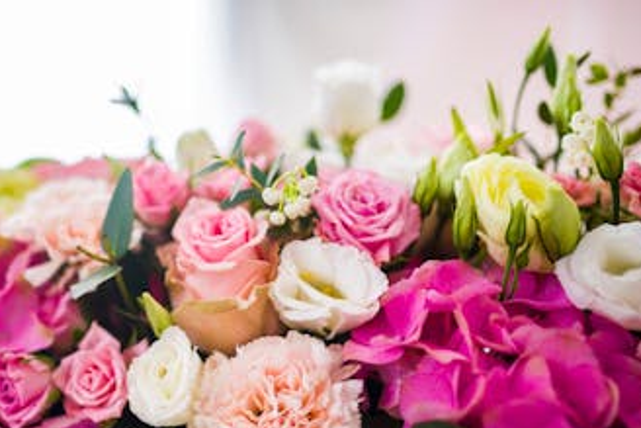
Prompt: Depth to the flower bud @ column 565, row 94, please.
Response: 0.417 metres.

Prompt: Depth to the pink carnation @ column 276, row 417, please.
Response: 0.354 metres.

Prompt: Depth to the point at column 385, row 309, please.
Response: 0.371 metres.

Prompt: Depth to the point at column 147, row 204, please.
Response: 0.431 metres.

Prompt: Depth to the point at column 370, row 106, please.
Response: 0.519 metres.

Prompt: Depth to the point at column 223, row 288, please.
Response: 0.381 metres.

